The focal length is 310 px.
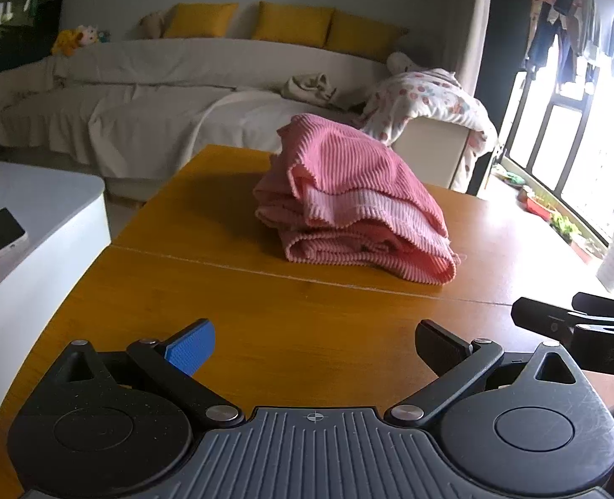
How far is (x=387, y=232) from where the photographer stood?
233 mm

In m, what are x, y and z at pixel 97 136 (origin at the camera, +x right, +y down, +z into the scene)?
(-0.811, -0.430, 0.964)

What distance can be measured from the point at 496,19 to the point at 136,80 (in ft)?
6.12

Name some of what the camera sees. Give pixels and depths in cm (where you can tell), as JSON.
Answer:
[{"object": "wooden table", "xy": [271, 305], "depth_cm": 19.9}, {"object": "phone", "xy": [2, 230]}, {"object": "folded pink ribbed garment", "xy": [355, 207], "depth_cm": 21.5}, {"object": "white side table", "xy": [39, 203]}, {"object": "covered sofa", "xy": [166, 107], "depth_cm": 99.3}]

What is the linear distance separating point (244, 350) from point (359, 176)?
161 mm

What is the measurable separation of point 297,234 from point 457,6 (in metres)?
1.45

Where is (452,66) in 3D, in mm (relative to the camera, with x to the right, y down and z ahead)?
(590, -747, 1037)

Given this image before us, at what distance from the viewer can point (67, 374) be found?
0.07 metres

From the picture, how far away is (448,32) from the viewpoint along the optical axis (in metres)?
1.07

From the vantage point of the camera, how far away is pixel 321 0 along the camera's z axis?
51.48 inches

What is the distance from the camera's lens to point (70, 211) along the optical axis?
1.438 feet

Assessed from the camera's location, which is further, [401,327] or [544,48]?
[544,48]

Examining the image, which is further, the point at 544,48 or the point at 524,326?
the point at 544,48

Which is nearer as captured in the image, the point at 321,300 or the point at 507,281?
the point at 321,300

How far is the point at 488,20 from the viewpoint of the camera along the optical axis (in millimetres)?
916

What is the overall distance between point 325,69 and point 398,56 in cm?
35.5

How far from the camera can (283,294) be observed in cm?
20.9

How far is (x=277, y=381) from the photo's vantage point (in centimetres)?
15.4
